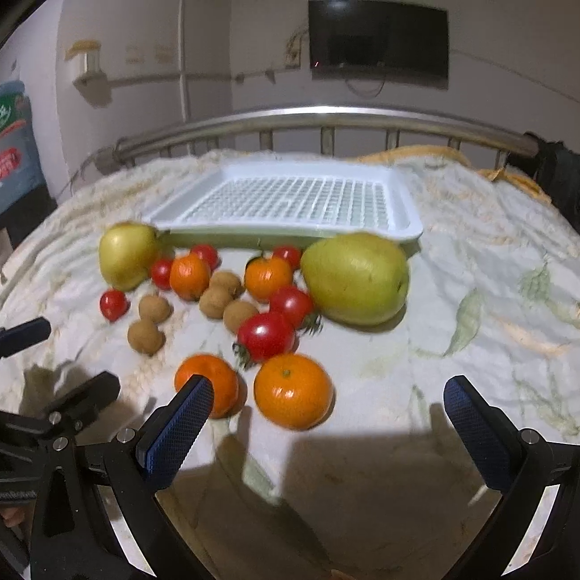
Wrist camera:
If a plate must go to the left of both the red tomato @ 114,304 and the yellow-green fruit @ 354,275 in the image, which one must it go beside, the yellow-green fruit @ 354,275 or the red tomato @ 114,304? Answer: the red tomato
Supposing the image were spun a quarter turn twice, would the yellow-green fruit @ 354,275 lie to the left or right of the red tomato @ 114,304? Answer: left
